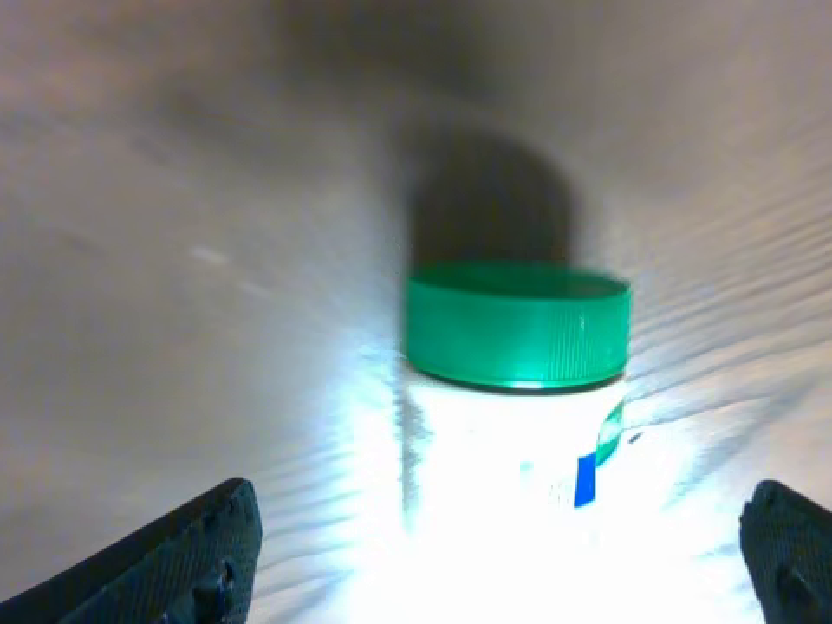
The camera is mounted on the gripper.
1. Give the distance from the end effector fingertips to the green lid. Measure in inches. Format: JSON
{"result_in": 2.0}
